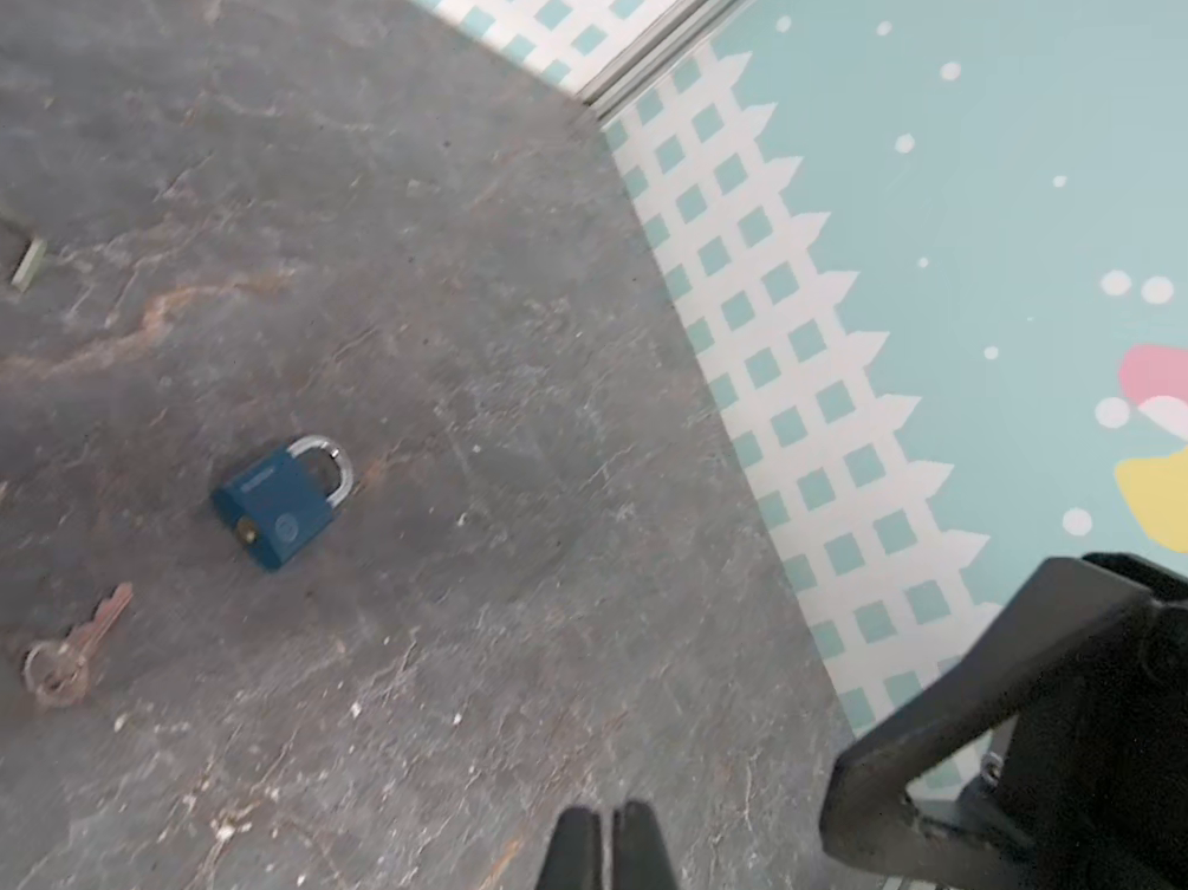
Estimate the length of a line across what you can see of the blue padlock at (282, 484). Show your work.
Real size ≈ 3.6 cm
Opposite edges: (261, 458), (319, 531)
Size in the image = √((319 - 261)² + (531 - 458)²) = 93 px
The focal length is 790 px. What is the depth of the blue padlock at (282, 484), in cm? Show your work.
Depth = focal length × real size / size in the image = 790 × 3.6 / 93 = 30.6 cm
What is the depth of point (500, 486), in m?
0.45
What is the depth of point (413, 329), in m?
0.45
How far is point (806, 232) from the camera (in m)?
0.75
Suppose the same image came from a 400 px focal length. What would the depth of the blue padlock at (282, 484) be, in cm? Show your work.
Depth = focal length × real size / size in the image = 400 × 3.6 / 93 = 15.5 cm
